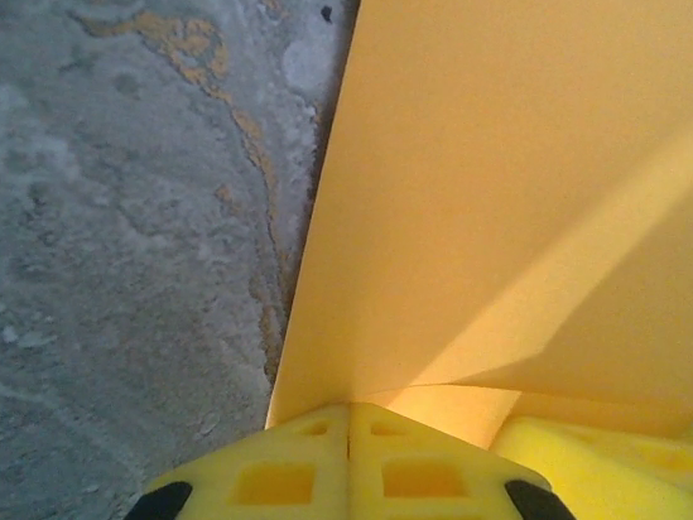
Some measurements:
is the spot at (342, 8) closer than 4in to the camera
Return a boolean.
True
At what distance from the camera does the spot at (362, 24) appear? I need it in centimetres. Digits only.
6.3
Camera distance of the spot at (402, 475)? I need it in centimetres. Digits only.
7.1
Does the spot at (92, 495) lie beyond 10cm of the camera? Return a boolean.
False
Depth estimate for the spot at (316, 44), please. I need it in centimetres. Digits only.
6.1
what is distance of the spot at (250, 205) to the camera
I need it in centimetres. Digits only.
6.5
